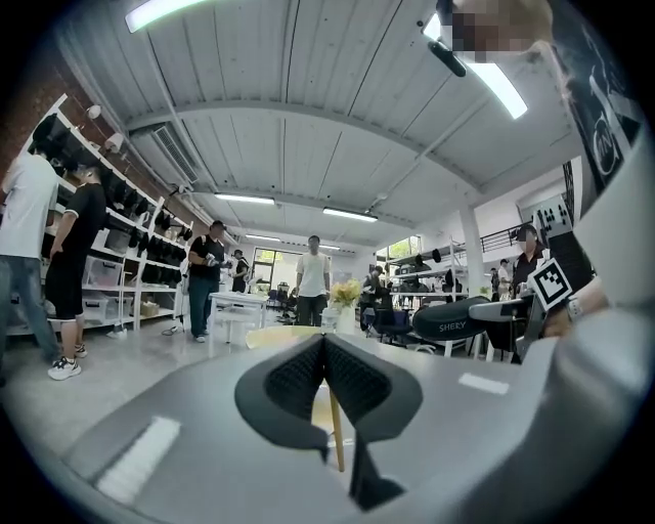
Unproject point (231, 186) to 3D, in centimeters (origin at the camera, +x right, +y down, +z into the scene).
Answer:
(-211.0, -166.7, 302.8)

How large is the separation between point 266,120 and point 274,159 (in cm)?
75.1

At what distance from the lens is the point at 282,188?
3140 mm

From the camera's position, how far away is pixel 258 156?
2218 mm

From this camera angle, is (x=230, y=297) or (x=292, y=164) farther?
(x=292, y=164)

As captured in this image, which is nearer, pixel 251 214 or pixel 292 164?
pixel 292 164

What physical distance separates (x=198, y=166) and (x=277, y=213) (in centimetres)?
236.9

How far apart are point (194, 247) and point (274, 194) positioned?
204.3 centimetres

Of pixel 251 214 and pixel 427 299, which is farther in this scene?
pixel 251 214

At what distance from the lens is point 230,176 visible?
2.69 m

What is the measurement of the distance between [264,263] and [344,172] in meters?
4.85

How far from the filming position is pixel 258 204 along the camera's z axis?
3.77 meters

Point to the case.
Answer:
(462, 319)

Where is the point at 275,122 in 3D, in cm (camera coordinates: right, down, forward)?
(-64.8, -184.5, 161.1)

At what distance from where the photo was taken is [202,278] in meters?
1.94

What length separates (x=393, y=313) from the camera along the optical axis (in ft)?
8.91

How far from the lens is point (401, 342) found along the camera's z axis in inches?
108.06

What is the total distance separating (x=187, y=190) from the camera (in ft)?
8.30
